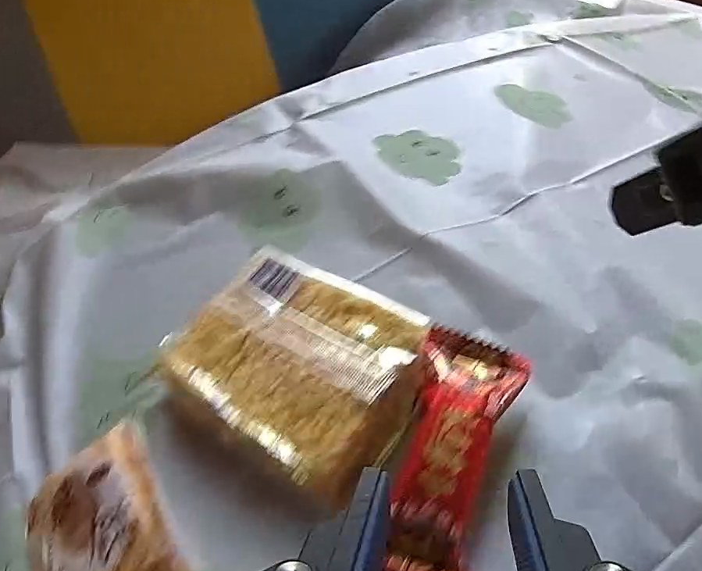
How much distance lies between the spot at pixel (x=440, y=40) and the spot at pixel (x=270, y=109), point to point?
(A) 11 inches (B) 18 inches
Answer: (B) 18 inches
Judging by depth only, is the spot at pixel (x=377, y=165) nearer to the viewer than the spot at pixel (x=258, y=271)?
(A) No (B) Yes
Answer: (A) No
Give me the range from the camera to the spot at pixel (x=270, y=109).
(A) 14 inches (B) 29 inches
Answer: (A) 14 inches
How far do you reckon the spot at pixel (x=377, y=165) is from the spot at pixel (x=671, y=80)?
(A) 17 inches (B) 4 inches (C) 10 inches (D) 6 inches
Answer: (C) 10 inches
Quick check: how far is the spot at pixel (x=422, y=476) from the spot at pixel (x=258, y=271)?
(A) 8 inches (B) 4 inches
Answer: (B) 4 inches
